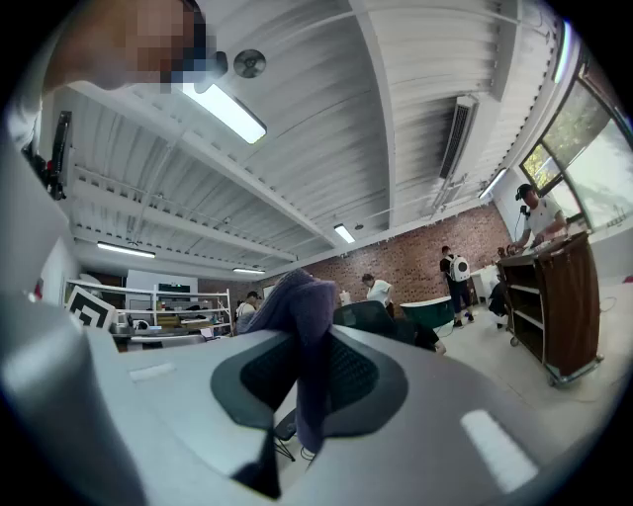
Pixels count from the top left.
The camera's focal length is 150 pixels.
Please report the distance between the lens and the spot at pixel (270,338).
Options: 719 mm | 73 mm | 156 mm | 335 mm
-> 73 mm
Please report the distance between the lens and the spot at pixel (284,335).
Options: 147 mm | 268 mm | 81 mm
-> 81 mm
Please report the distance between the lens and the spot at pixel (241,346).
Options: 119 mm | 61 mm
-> 61 mm
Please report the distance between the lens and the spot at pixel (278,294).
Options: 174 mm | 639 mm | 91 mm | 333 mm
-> 91 mm
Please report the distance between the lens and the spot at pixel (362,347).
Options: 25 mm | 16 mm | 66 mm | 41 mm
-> 66 mm
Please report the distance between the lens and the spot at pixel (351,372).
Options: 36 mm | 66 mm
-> 66 mm
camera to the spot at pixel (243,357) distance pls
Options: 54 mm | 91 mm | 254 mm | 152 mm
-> 54 mm
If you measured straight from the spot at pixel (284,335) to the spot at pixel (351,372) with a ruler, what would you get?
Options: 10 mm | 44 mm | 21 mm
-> 44 mm
